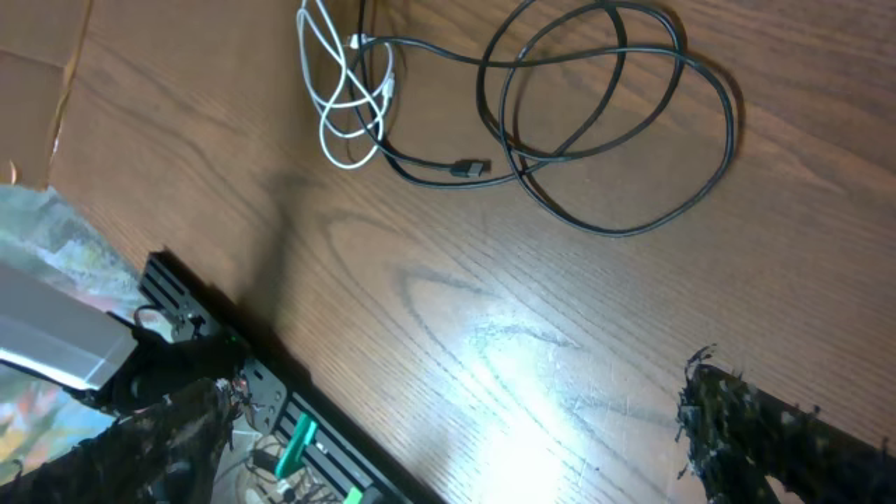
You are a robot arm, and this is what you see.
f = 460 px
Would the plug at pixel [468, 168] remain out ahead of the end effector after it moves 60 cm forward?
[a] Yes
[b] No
b
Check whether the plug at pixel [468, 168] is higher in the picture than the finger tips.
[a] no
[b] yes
b
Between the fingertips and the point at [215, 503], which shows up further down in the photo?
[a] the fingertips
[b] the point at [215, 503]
b
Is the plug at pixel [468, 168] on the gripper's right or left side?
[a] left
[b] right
b
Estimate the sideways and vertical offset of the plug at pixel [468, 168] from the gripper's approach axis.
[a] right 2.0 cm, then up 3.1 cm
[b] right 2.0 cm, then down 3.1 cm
b
